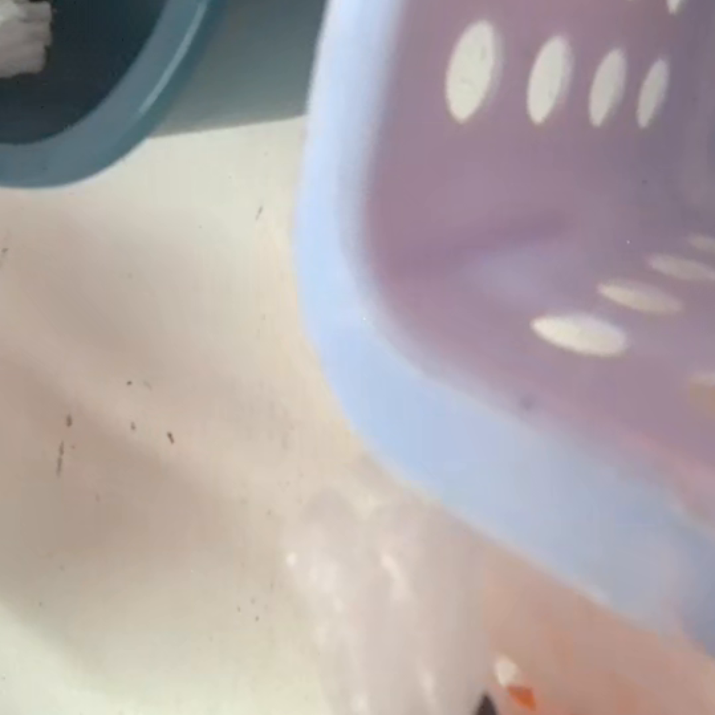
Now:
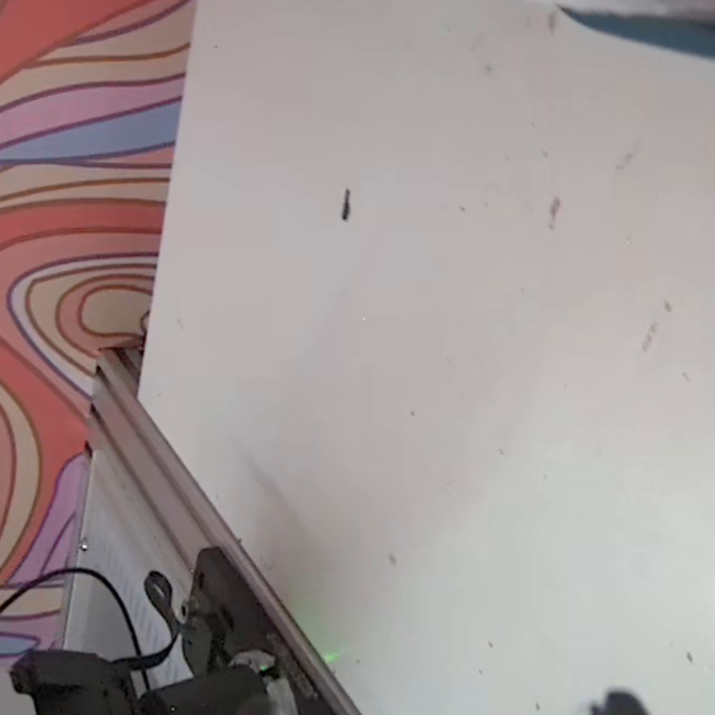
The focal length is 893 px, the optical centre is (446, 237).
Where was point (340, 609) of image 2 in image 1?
out of view
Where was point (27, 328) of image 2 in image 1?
out of view
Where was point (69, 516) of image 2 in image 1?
out of view
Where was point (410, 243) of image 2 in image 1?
out of view
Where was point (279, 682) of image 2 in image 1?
out of view
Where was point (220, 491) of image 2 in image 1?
out of view
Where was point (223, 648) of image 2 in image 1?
out of view
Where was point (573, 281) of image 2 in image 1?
out of view
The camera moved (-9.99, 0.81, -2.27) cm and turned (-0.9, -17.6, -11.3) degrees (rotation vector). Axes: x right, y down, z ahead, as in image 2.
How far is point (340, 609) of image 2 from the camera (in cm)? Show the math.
In image 1: out of view, so can't triangulate
Estimated depth: about 41.6 cm
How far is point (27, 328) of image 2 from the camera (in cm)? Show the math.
In image 1: out of view, so can't triangulate
Estimated depth: about 63.0 cm
